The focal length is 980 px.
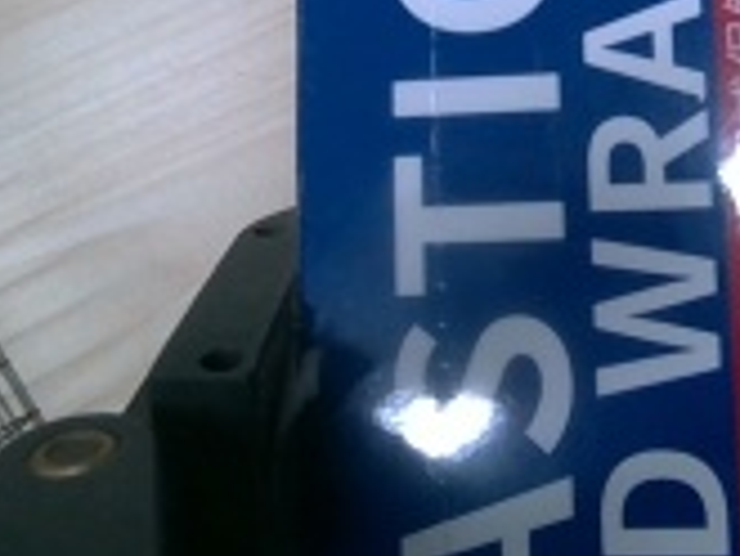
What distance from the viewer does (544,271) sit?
7.8 cm

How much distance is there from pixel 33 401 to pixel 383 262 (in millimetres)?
216

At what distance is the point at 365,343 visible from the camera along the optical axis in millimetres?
82

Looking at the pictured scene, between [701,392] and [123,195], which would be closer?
[701,392]

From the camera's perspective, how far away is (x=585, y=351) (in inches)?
3.03

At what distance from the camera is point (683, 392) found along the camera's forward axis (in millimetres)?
75

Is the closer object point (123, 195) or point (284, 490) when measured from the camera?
point (284, 490)

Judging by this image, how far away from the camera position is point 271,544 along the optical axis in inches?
3.01

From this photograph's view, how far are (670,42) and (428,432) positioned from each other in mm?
37

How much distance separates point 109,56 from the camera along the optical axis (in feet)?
0.882

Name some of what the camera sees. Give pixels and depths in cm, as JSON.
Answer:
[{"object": "box", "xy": [562, 235], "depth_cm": 7.8}]

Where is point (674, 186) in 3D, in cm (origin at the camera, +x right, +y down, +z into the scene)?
(2.5, -0.7, 7.6)

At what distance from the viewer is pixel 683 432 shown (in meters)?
0.075

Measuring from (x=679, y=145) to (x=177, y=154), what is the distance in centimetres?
21.2

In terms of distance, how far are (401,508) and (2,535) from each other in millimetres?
30

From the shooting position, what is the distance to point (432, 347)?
0.080 meters

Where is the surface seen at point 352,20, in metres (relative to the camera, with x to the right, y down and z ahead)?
(-0.001, -0.022, 0.082)
